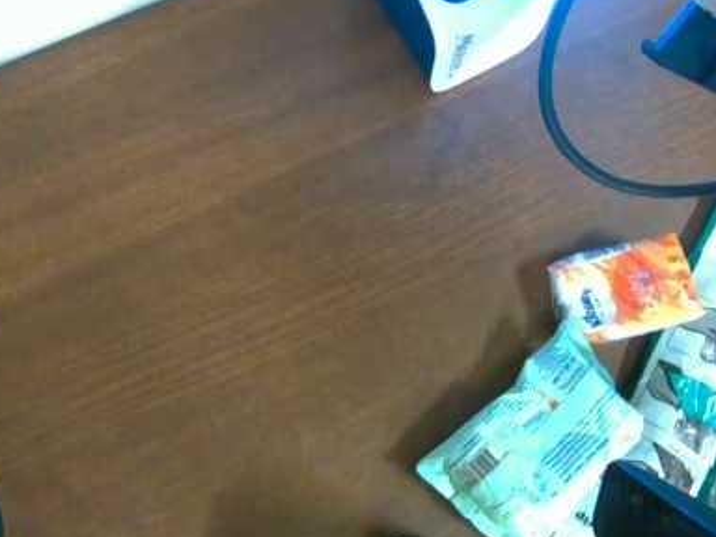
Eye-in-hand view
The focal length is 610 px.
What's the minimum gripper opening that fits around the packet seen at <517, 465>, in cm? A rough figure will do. 7
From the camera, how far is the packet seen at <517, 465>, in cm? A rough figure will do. 34
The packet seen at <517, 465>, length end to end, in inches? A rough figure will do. 4
